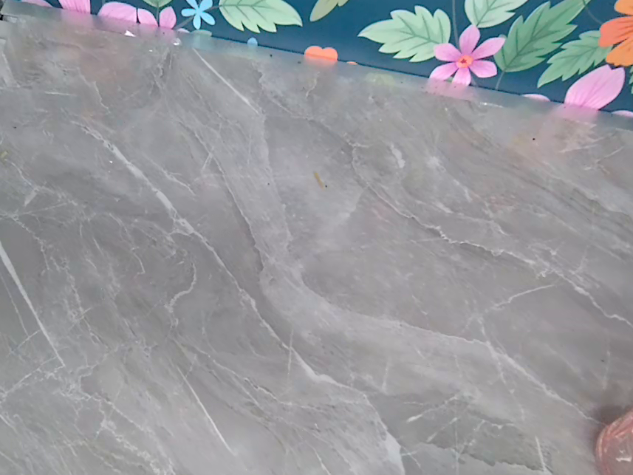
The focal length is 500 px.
Q1. What's the distance to the point at (611, 292) from the camera position (inches)?
A1. 17.4 inches.

Q2. How far does the camera sit from the point at (158, 363) (inches)?
A2. 12.8 inches.

Q3. How far is it from the point at (559, 59) over to the point at (55, 66) (inches)?
A3. 18.0 inches.

